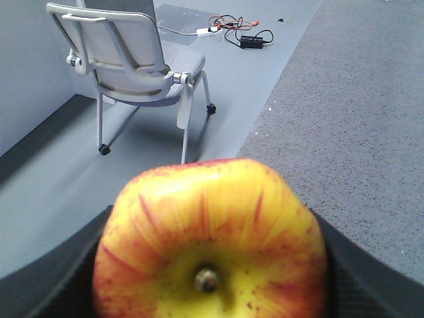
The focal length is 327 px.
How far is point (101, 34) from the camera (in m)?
1.184
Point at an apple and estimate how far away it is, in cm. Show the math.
Position in the image: (212, 231)
Edges: (101, 238), (322, 238)
Size in the image = 322 − 101 = 221 px
Real size ≈ 6.1 cm
Depth = focal length × real size ÷ size in the image = 327 × 6.1 ÷ 221 = 9.0 cm
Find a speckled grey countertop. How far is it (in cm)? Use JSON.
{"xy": [351, 100], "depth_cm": 76.8}
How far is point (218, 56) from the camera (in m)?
2.499
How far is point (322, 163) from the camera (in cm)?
63.6
